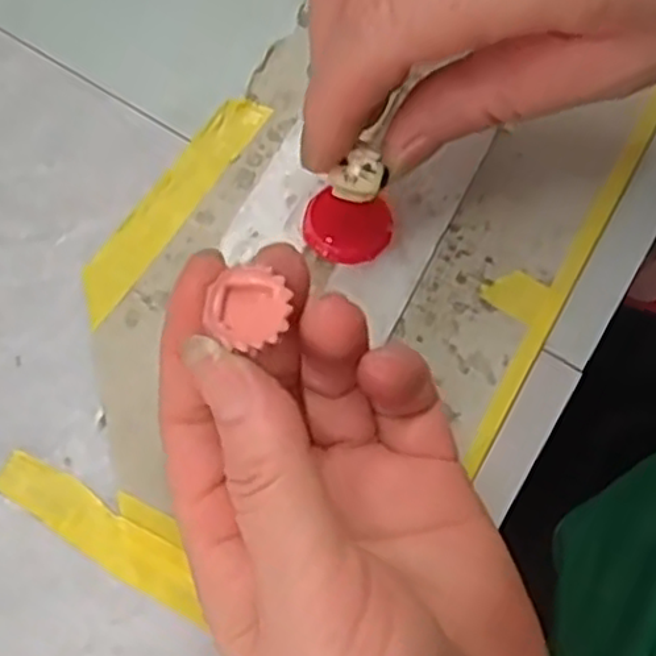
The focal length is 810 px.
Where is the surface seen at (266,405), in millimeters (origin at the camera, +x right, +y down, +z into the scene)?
(-13, 16, 173)

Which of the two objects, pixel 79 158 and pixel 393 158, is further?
pixel 79 158

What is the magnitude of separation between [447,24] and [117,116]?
134 millimetres

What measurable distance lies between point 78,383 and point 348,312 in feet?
0.328

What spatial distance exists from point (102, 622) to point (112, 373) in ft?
0.227

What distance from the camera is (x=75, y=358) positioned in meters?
0.239

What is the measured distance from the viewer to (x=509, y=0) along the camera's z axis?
0.548 feet

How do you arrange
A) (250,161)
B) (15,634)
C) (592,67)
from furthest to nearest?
(250,161)
(15,634)
(592,67)

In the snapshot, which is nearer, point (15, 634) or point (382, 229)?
point (15, 634)

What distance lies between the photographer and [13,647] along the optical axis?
212 mm

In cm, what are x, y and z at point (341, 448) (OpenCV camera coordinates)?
(0.3, 3.1, 20.7)

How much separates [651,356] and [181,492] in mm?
291

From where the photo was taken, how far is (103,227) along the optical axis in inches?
9.87

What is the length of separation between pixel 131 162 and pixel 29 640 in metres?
0.147

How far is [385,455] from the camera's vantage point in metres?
0.208

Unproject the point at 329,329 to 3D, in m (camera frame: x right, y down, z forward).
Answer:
(0.000, 0.000, 0.178)

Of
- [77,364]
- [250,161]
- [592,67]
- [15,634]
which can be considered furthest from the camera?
[250,161]

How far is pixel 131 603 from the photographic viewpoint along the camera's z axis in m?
0.218

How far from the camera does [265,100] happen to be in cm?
27.0

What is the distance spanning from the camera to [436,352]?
0.810 feet

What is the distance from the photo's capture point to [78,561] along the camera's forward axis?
0.720 feet

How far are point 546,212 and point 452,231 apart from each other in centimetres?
3.1

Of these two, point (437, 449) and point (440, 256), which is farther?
point (440, 256)
